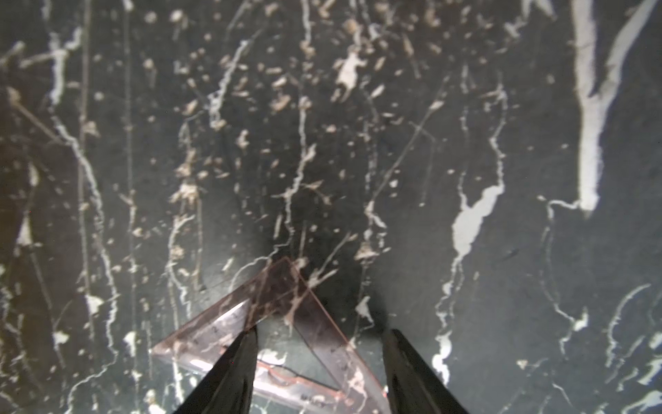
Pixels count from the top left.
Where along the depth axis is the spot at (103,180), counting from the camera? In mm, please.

81 mm.

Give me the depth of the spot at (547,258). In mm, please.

95 mm.

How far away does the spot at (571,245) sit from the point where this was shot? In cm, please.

9.4 cm.

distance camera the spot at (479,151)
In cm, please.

8.4 cm.

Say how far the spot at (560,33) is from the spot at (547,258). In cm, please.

7.7 cm.

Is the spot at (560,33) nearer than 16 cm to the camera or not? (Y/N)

Y.

